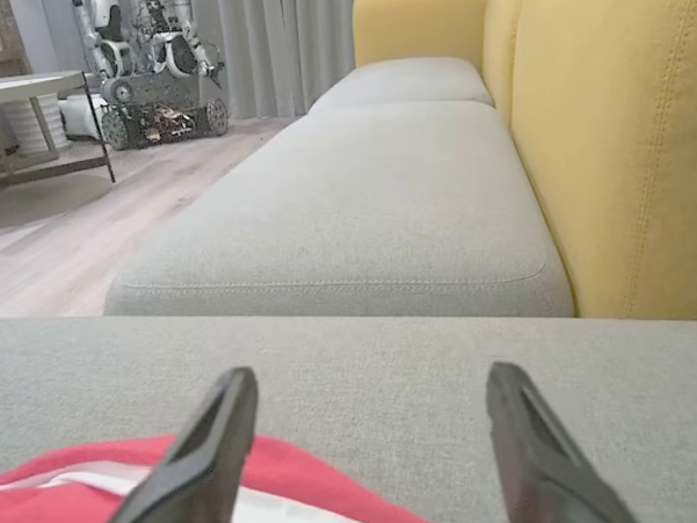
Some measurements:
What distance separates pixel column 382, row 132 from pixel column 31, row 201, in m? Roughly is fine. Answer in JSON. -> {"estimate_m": 1.9}
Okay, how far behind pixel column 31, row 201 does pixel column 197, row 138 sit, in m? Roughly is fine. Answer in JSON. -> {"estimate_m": 1.0}
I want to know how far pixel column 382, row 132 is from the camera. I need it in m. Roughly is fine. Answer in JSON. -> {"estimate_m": 1.2}
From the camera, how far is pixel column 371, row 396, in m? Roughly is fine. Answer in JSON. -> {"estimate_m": 0.4}
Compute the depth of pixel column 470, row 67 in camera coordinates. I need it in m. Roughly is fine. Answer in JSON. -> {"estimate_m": 2.4}
